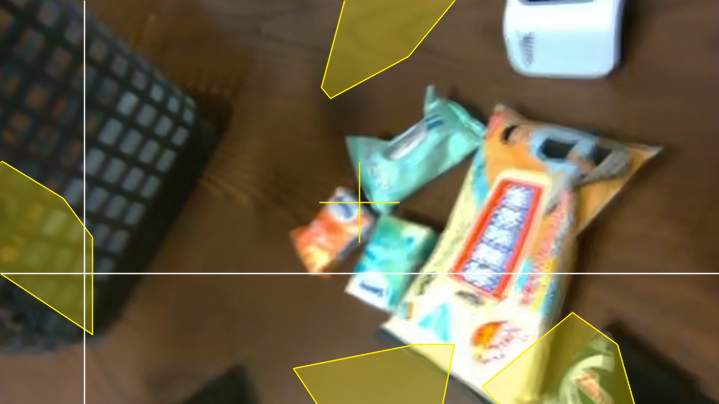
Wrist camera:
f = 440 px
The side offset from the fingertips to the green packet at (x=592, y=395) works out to 10.6 centimeters to the right.
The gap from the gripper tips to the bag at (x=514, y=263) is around 20.9 centimeters.
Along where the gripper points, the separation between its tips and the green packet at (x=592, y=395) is 12.9 centimeters.
